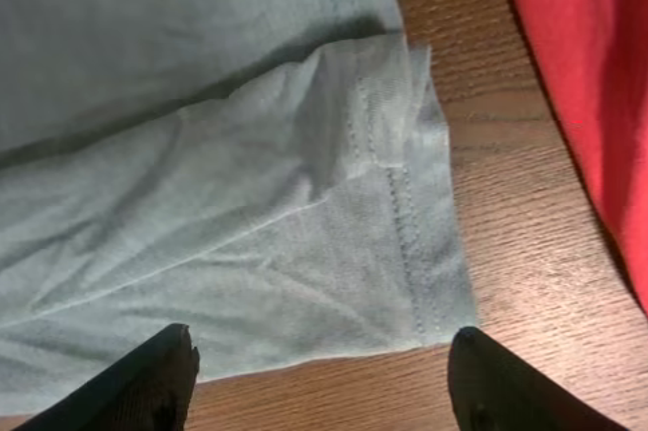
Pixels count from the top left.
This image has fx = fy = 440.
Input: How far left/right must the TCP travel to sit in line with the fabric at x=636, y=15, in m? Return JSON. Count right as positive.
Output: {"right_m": 0.096}
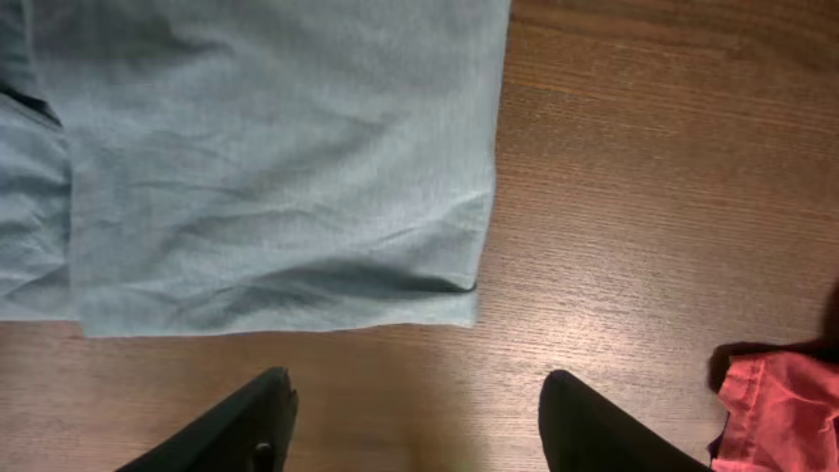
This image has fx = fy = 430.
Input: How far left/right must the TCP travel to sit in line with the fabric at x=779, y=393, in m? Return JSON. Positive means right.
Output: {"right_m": 0.218}
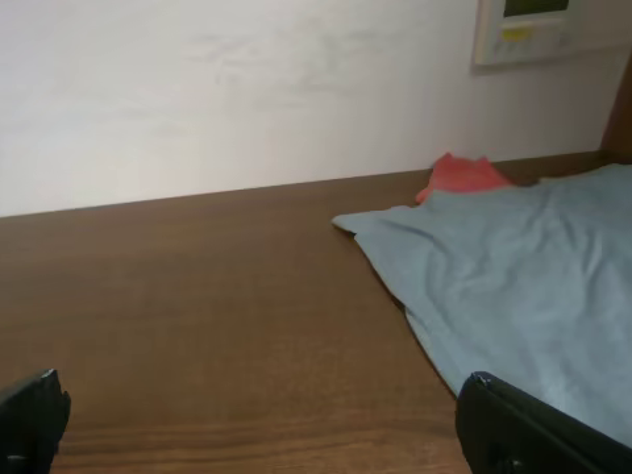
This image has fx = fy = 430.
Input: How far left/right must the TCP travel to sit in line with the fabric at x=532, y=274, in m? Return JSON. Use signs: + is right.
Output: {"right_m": 0.228}
